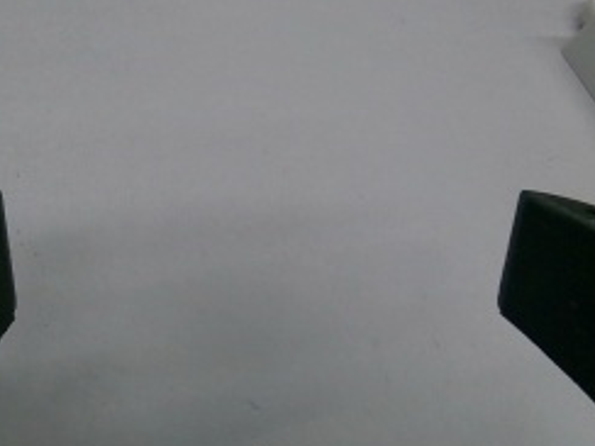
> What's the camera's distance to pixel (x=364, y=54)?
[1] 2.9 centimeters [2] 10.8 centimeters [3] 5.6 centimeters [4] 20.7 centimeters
[4]
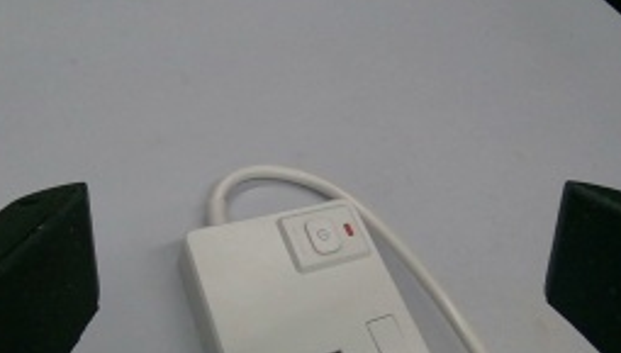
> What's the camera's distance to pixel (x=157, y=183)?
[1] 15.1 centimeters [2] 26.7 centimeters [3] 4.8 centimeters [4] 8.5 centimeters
[2]
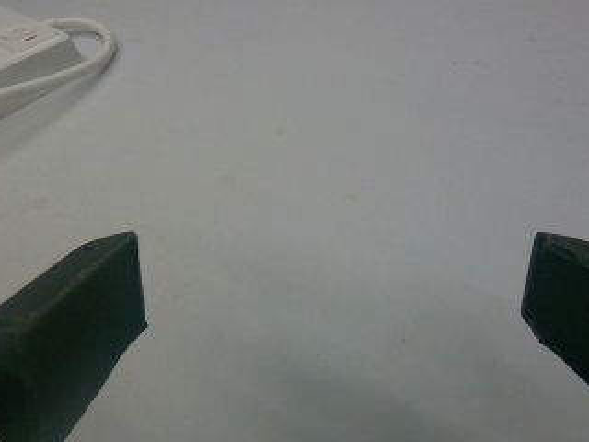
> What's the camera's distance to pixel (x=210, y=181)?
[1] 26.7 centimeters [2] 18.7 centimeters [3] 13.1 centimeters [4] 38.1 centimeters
[2]
